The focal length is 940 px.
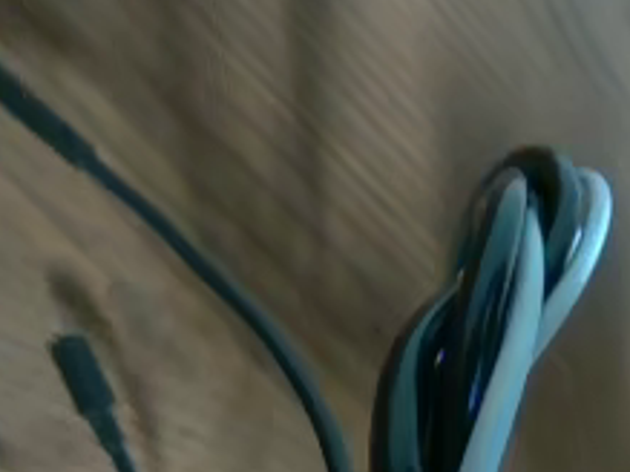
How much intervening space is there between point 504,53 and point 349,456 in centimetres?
16.9

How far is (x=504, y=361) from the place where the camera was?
0.089 m

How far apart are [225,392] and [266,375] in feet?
0.052

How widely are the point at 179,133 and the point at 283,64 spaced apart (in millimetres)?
44

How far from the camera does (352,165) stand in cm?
32.7

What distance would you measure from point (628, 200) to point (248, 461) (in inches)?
9.10

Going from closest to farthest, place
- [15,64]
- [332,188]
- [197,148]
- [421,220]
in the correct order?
1. [15,64]
2. [197,148]
3. [332,188]
4. [421,220]

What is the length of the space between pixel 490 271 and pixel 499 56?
29.1 centimetres

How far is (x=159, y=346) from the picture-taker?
28.6 centimetres

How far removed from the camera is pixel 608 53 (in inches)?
16.37

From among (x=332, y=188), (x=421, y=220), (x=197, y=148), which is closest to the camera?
(x=197, y=148)

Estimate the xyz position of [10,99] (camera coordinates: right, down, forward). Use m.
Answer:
(-0.079, -0.036, 0.252)

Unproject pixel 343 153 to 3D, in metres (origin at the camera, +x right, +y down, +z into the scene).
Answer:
(0.011, -0.028, 0.323)

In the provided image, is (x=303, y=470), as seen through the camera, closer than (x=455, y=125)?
Yes

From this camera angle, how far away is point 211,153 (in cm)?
29.2

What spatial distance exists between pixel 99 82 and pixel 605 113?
9.63 inches

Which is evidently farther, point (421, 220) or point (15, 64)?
point (421, 220)

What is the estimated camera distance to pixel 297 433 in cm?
32.1

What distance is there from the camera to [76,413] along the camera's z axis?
271mm

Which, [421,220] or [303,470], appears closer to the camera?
[303,470]

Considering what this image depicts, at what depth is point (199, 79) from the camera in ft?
0.940

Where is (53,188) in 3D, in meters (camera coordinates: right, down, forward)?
(-0.071, -0.013, 0.262)

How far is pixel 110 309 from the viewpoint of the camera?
0.901 ft
